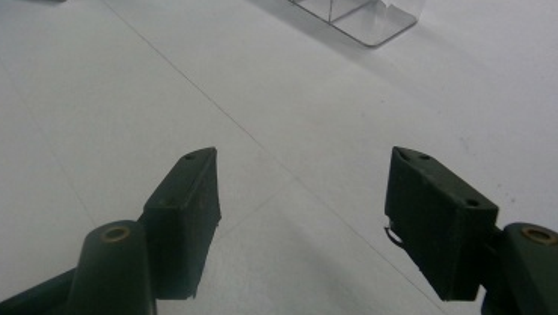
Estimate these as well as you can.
What's the range from the camera to point [530, 140]?
a: 10.7 cm
b: 18.6 cm
b

How far is point [124, 88] from where the picture was taken?
a: 5.3 cm
b: 21.7 cm
c: 10.7 cm
b

Can you tell me whether point [493, 103] or point [525, 220] is closer to the camera?
a: point [525, 220]
b: point [493, 103]
a

